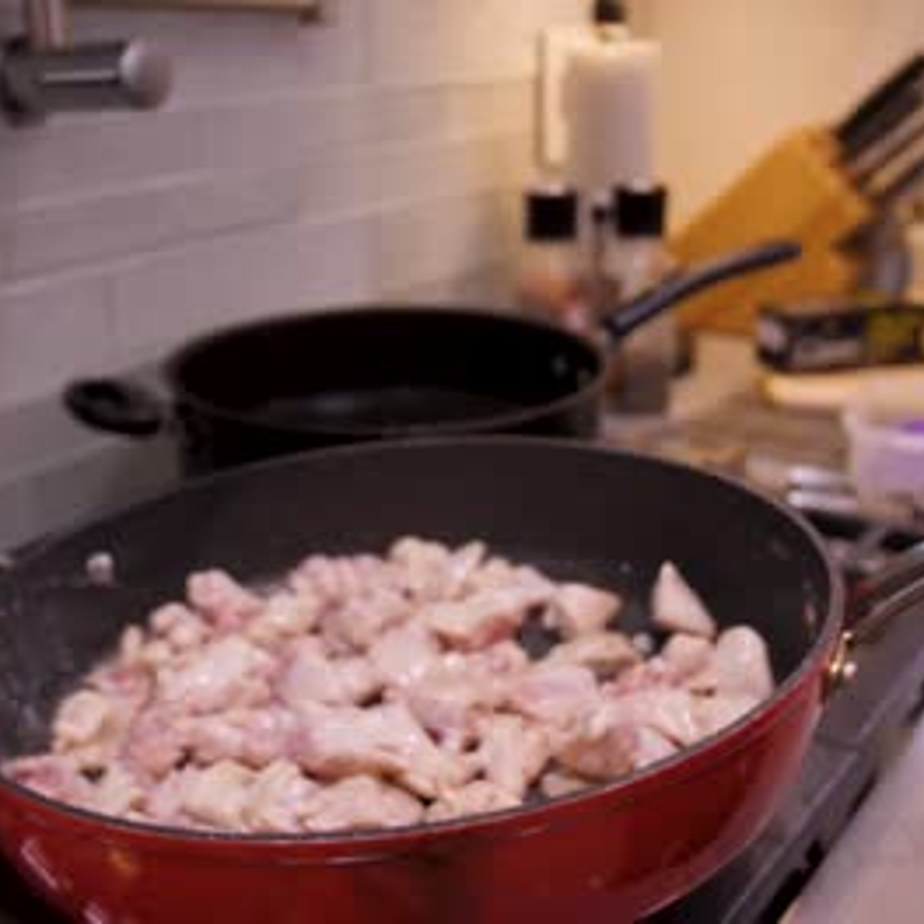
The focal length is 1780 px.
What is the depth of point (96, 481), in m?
0.893
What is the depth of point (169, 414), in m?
0.806
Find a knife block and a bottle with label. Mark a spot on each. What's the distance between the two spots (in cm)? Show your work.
Knife block: pixel (778, 211), depth ≈ 116.3 cm
Bottle with label: pixel (631, 281), depth ≈ 106.0 cm
Gap across the image ≈ 12.1 cm
Depth gap = 116.3 - 106.0 = 10.3 cm
Distance = √(gap across the image² + depth gap²) = √(12.1² + 10.3²) = 15.9 cm
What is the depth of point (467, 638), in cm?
73.1
